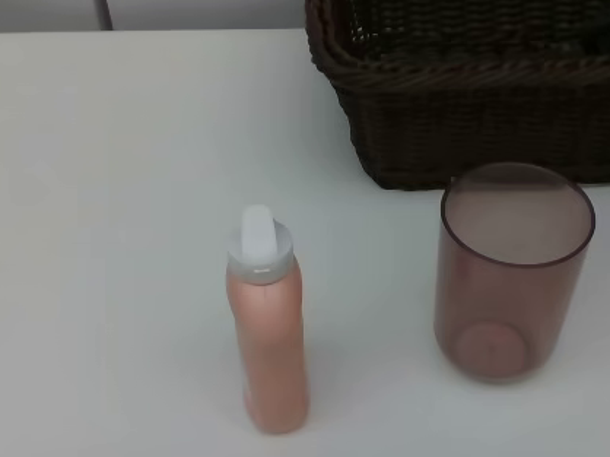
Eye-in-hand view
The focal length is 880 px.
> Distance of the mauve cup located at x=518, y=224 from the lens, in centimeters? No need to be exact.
44 cm
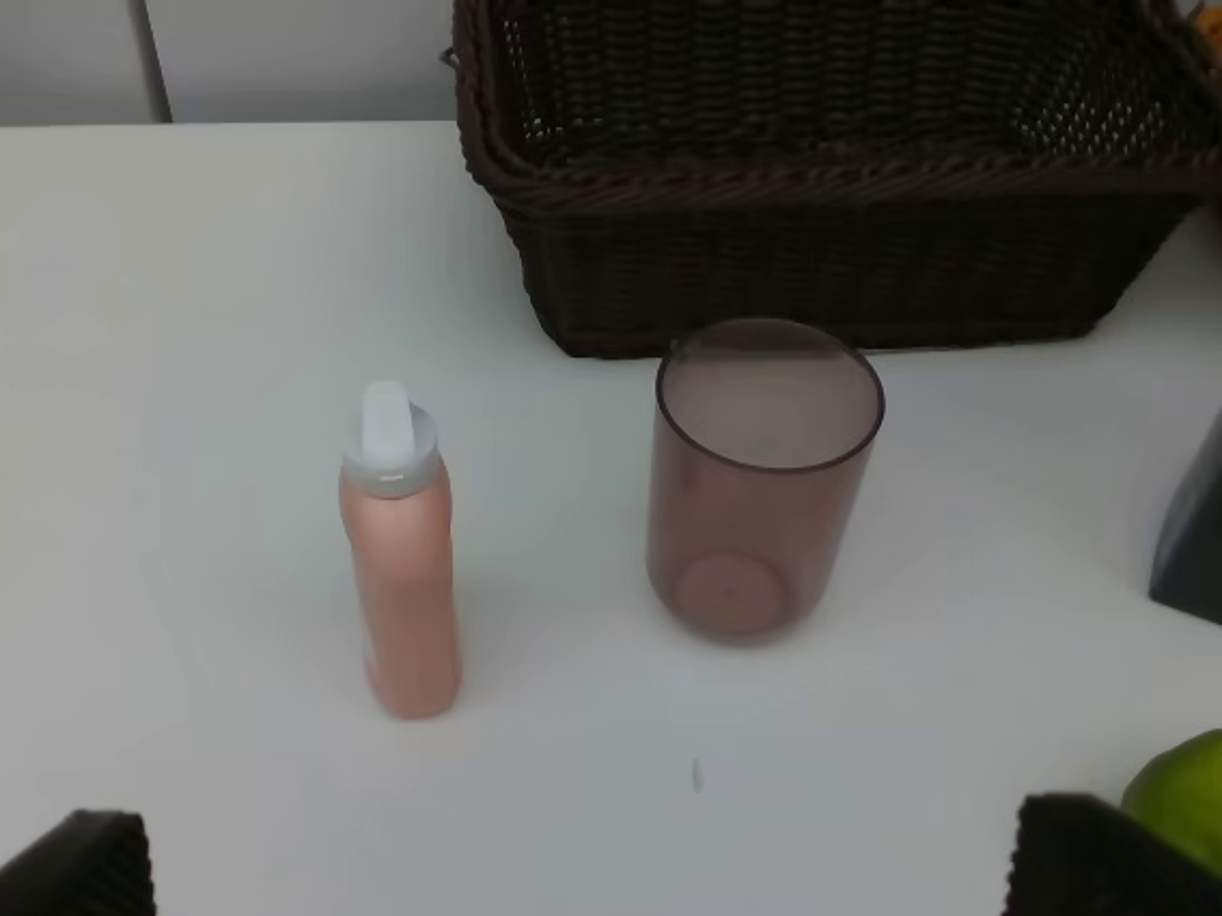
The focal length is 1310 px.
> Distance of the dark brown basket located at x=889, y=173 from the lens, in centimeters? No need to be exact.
47 cm
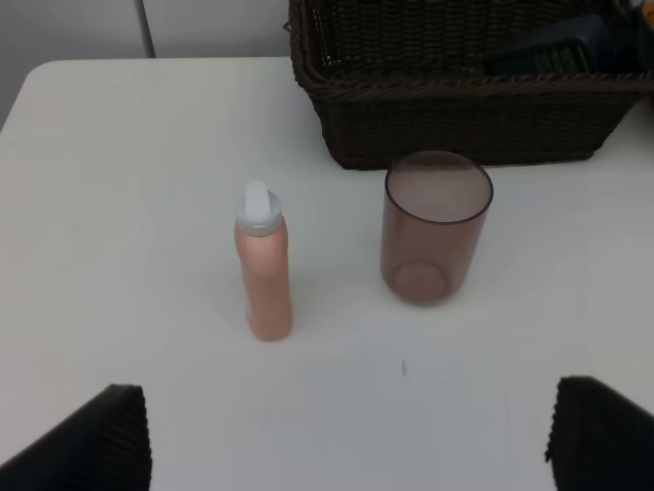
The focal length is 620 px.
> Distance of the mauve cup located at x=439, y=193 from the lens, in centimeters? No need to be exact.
44 cm
